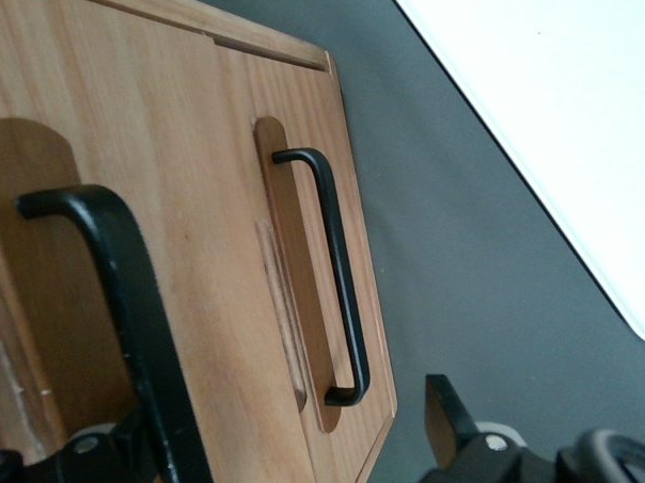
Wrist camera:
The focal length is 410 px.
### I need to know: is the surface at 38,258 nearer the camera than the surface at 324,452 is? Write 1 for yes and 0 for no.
1

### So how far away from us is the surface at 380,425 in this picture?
Looks like 36.7 cm.

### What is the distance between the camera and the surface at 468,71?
The depth is 30.6 cm.

